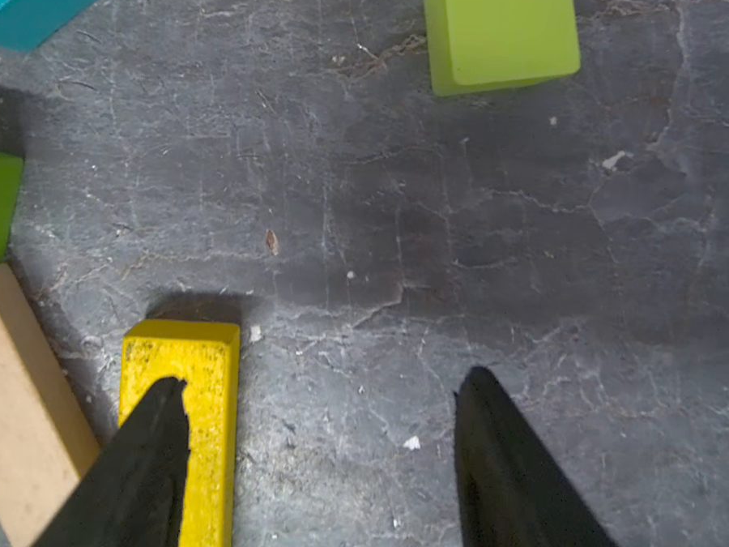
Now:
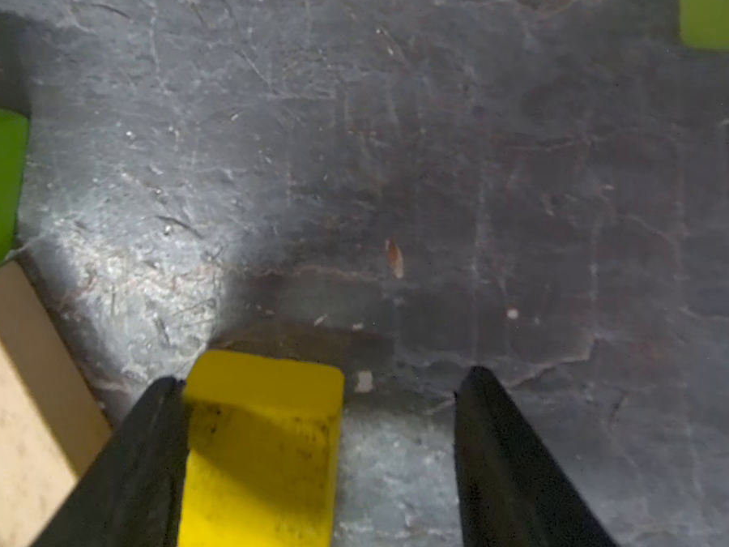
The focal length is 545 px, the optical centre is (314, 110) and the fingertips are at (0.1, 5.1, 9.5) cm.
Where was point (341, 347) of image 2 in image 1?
[238, 309]
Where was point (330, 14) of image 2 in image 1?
[226, 83]
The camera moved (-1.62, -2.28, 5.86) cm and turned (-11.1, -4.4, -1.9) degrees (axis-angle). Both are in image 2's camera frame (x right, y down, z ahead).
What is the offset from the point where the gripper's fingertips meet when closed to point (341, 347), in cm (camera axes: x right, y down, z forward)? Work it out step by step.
Same point in image 1: (238, 309)
Lens distortion: small
With the camera's turn undone = (238, 309) rotated by (11.1, 4.4, 1.9) degrees = (279, 193)
Parallax in y = 193 - 347 = -154 px
Pixels from centre = 193 - 110 = 83 px
Depth = (focal length * move down - pixels from centre * move ahead) / parallax = (545 * (-2.28) - 83 * 5.86) / (-154) = (-1242.6 - 486.38) / (-154) = -1728.98 / (-154) = 11.2 cm
Right of the camera ~ 0.6 cm
Down from the camera ~ 4.5 cm
Offset = (right, down, depth) - fingertips = (0.6, 4.5, 11.2) - (0.1, 5.1, 9.5) = (0.5, -0.6, 1.7) cm
Would the fingertips close on that exact spot? no
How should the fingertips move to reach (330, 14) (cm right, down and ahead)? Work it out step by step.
Same point in image 1: (226, 83)
Lens distortion: small
With the camera's turn undone = (226, 83) rotated by (11.1, 4.4, 1.9) degrees = (269, -27)
Parallax in x = 269 - 330 = -61 px
Pixels from centre = 269 - 314 = -45 px
Depth = (focal length * move right - pixels from centre * move ahead) / parallax = (545 * (-1.62) - (-45) * 5.86) / (-61) = (-882.9 - (-263.7)) / (-61) = -619.2 / (-61) = 10.2 cm
Right of the camera = (x - centre x) * depth / focal length = (330 - 314) * 10.2 / 545 = 0.3 cm
Down from the camera = (y - centre y) * depth / focal length = (14 - 110) * 10.2 / 545 = -1.8 cm
Offset = (right, down, depth) - fingertips = (0.3, -1.8, 10.2) - (0.1, 5.1, 9.5) = (0.2, -6.9, 0.7) cm
Would the fingertips close on that exact spot? no
